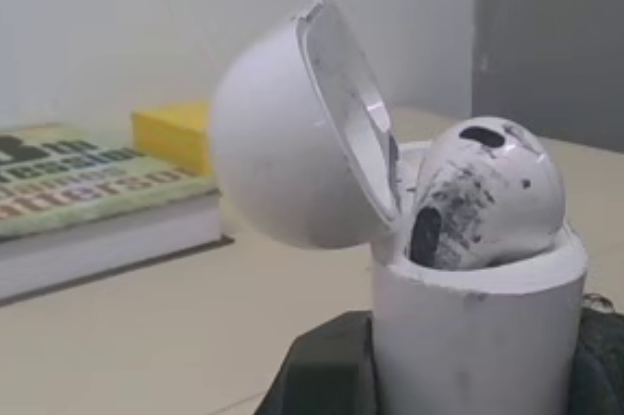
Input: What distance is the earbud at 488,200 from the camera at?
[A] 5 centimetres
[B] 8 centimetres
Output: B
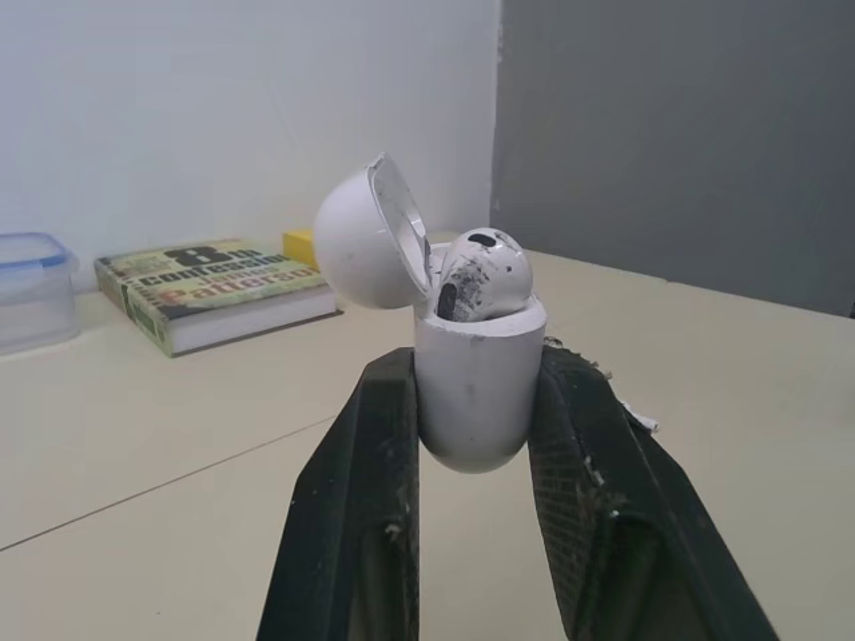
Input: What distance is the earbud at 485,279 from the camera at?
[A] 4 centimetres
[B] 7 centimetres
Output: B
